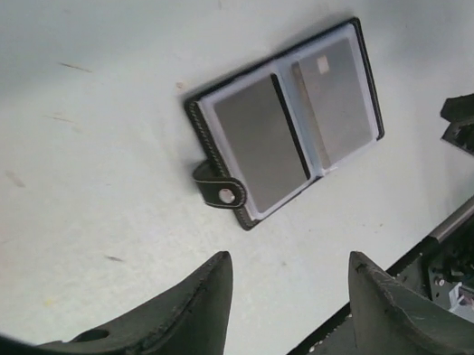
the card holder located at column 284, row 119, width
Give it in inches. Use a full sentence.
The true width of the card holder located at column 284, row 119 is 3.8 in.

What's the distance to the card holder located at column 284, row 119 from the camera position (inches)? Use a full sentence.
The depth at the card holder located at column 284, row 119 is 10.9 in.

